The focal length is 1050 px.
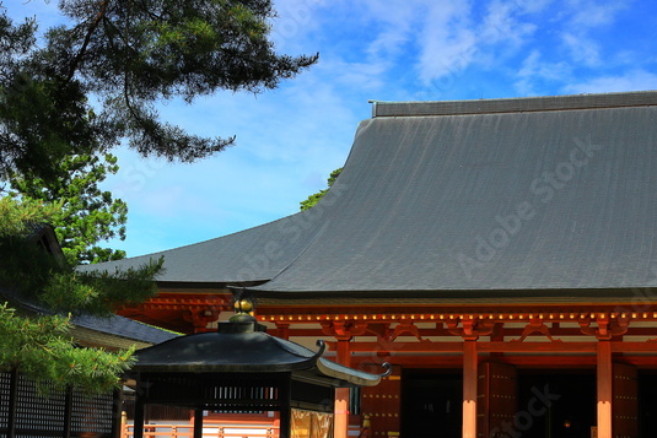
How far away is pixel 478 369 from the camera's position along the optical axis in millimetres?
20097

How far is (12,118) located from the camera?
10.6m

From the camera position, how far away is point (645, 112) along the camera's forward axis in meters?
24.8

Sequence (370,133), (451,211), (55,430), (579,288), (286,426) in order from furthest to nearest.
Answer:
1. (370,133)
2. (451,211)
3. (579,288)
4. (55,430)
5. (286,426)

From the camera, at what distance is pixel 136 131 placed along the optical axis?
38.8 feet

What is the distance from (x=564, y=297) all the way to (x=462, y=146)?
8495 mm

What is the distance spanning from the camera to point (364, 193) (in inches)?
958

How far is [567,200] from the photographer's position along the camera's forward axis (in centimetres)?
2211

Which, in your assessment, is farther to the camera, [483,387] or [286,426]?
[483,387]

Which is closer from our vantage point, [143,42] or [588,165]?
[143,42]

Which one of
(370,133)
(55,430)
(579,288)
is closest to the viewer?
(55,430)

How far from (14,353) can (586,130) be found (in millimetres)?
18745

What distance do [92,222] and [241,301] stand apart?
29533 millimetres

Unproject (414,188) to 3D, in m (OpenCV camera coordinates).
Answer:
(1.98, -0.71, 24.09)

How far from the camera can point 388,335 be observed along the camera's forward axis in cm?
2022

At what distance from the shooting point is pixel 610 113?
82.0ft

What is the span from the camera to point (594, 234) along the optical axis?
20.2 m

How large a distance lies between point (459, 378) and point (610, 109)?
322 inches

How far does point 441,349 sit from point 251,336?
41.9 feet

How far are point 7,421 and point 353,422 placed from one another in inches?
346

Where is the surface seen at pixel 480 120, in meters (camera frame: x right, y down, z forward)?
(3.81, -2.46, 26.13)

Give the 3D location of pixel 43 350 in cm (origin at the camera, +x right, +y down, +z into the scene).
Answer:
(-223, 103, 837)

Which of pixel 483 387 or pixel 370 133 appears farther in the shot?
pixel 370 133
